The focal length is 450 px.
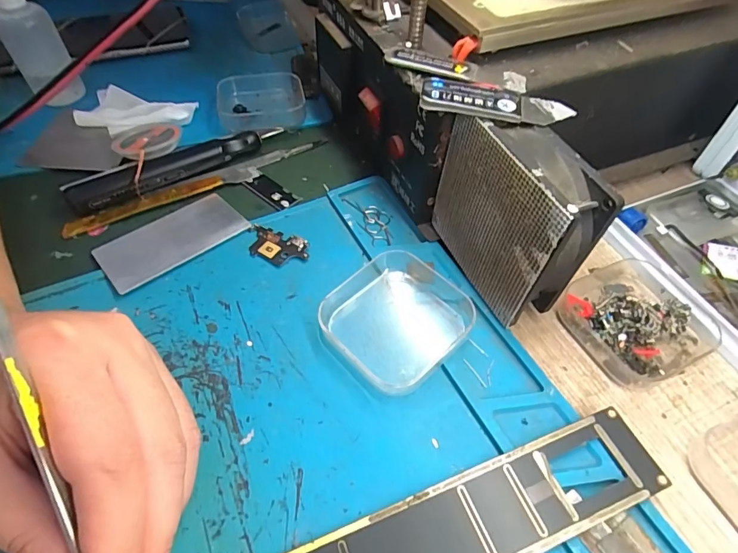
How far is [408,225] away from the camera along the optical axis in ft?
0.899

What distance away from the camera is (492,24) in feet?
0.686

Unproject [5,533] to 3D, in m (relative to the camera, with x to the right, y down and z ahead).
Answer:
(-0.111, 0.079, 0.136)

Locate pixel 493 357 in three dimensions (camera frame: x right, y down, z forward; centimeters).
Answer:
(6.2, 4.0, 22.3)

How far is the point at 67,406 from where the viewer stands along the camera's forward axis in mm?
132

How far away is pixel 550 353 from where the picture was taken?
23.0cm

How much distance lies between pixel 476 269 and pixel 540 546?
12.6 cm

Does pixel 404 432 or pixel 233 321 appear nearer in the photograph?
pixel 404 432

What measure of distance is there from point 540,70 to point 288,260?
16.6 cm

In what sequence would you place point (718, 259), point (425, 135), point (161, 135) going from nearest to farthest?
point (425, 135) < point (718, 259) < point (161, 135)

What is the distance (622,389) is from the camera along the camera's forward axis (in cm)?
21.8

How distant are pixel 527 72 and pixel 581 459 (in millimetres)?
182

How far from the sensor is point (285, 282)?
0.249 m

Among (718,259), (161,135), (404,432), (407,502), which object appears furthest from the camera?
(161,135)

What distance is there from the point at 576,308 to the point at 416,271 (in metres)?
0.089

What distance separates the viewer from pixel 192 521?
0.577 ft

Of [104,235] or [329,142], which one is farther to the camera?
[329,142]

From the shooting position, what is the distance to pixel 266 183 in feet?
0.982

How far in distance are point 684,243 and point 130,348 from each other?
305mm

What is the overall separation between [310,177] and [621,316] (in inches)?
8.15

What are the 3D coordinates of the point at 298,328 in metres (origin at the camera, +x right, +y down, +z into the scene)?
(-0.036, 0.027, 0.231)

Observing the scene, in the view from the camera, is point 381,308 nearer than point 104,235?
Yes

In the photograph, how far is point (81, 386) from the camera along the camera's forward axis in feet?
0.455
